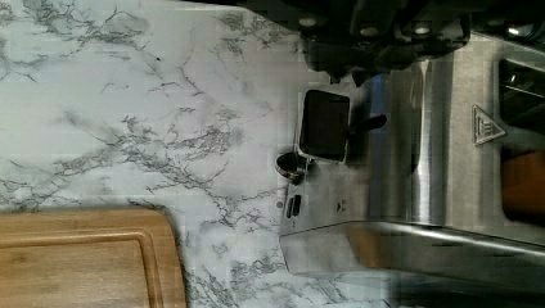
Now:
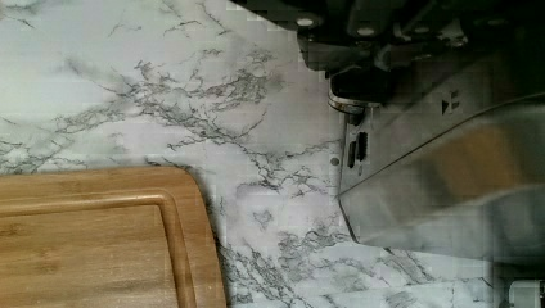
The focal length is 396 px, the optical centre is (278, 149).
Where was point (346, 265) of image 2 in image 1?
[282, 287]
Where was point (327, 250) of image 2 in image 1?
[268, 276]
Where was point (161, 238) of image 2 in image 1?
[139, 266]
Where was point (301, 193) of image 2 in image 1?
[251, 230]
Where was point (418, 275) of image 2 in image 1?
[335, 296]
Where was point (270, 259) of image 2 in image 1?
[223, 283]
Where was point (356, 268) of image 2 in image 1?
[289, 290]
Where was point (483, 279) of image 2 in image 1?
[384, 300]
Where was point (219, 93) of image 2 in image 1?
[191, 145]
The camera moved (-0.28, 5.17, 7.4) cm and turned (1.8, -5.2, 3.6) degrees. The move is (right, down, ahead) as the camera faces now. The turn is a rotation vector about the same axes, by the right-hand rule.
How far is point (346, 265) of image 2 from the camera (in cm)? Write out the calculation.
In image 1: (282, 287)
Lens distortion: small
Corrected for the turn = (282, 287) rotated by (-1.8, 5.2, -3.6) degrees = (328, 300)
Shift in y = 300 − 265 = 35 px
Pixels from centre = 300 − 149 = 151 px
Depth = (focal length × move down − pixels from centre × move ahead) ÷ shift = (396 × 5.17 − 151 × 7.4) ÷ 35 = (2047.32 − 1117.4) ÷ 35 = 929.92 ÷ 35 = 26.6 cm
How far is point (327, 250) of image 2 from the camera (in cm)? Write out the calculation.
In image 1: (268, 276)
Lens distortion: small
Corrected for the turn = (268, 276) rotated by (-1.8, 5.2, -3.6) degrees = (313, 289)
Shift in y = 289 − 250 = 39 px
Pixels from centre = 289 − 149 = 140 px
Depth = (focal length × move down − pixels from centre × move ahead) ÷ shift = (396 × 5.17 − 140 × 7.4) ÷ 39 = (2047.32 − 1036) ÷ 39 = 1011.32 ÷ 39 = 25.9 cm
